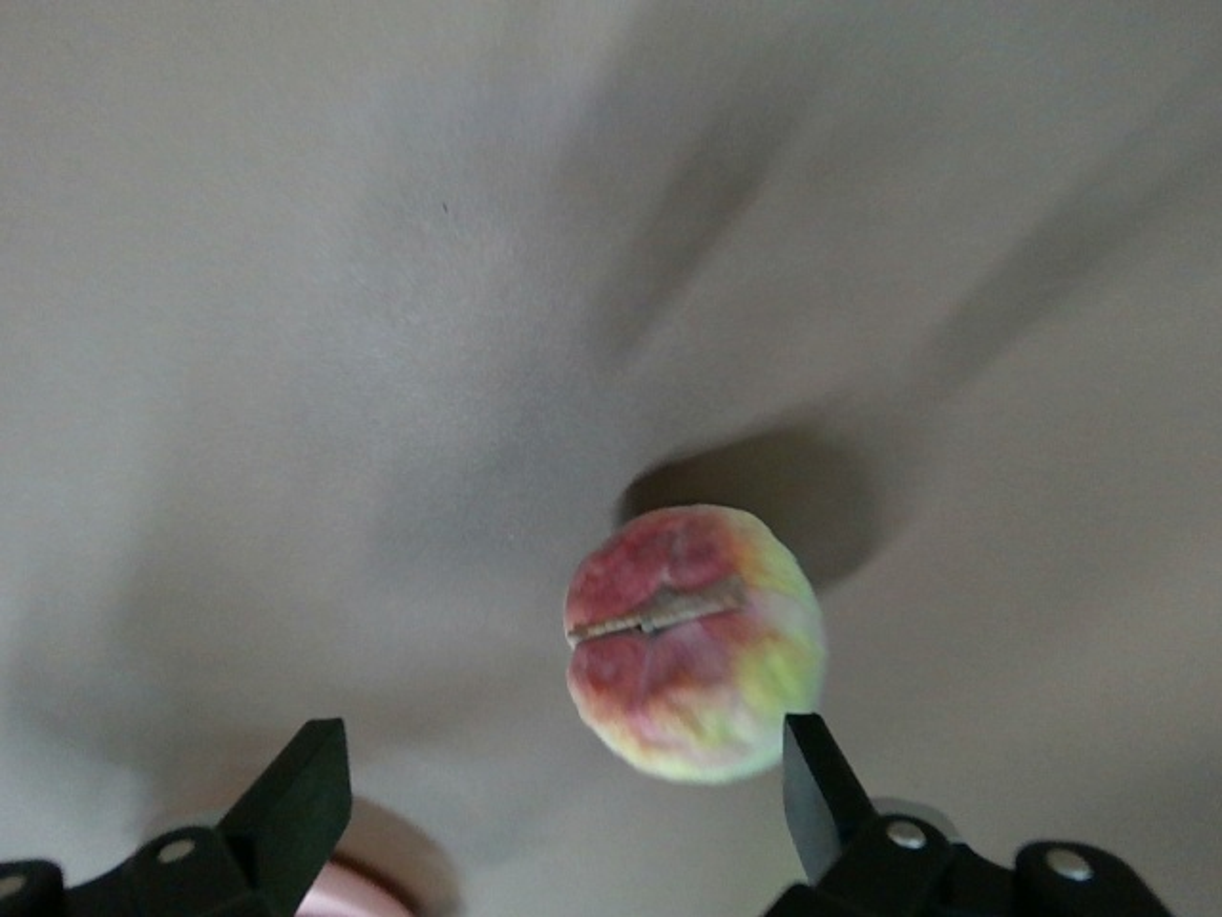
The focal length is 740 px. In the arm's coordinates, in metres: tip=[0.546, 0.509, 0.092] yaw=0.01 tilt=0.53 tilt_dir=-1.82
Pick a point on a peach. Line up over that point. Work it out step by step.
Peach: at (694, 625)
Spot straight below the gripper: (597, 590)
Gap right in the image: about 0.027 m
Gap up in the image: about 0.004 m
Image right, in the arm's axes = (cos(yaw), sin(yaw)) = (cos(0.01), sin(0.01)) = (1.000, 0.010)
Image up, in the arm's axes = (-sin(yaw), cos(yaw)) = (-0.010, 1.000)
Move = gap right * image right + gap up * image up = 0.027 * (1.000, 0.010) + 0.004 * (-0.010, 1.000) = (0.027, 0.004) m
Target = tip + move = (0.546, 0.509) + (0.027, 0.004) = (0.573, 0.513) m
Length of the move = sqrt(0.027^2 + 0.004^2) = 0.027 m
Lined up to begin with (within 0.02 m)? 0.027 >= 0.02, so no
